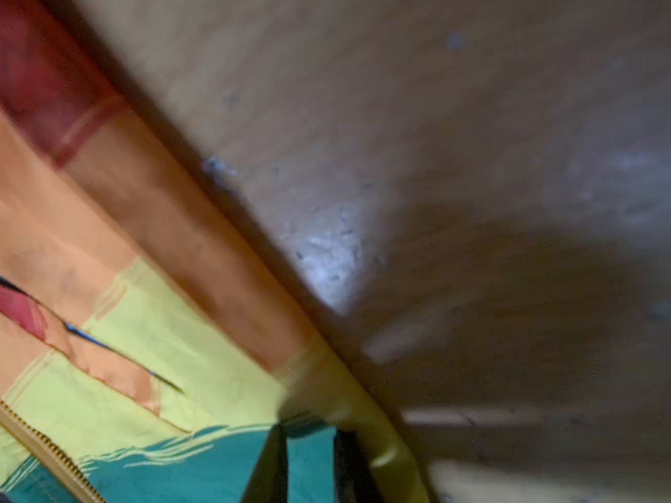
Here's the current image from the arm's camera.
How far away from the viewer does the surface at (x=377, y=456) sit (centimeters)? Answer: It's about 8.6 cm away.
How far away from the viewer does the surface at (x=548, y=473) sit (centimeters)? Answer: It's about 7.8 cm away.
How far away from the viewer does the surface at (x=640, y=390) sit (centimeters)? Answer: It's about 6.3 cm away.
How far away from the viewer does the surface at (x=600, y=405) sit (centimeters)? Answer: It's about 6.7 cm away.
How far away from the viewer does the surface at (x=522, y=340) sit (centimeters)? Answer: It's about 6.5 cm away.
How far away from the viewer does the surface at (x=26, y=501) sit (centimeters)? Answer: It's about 18.7 cm away.
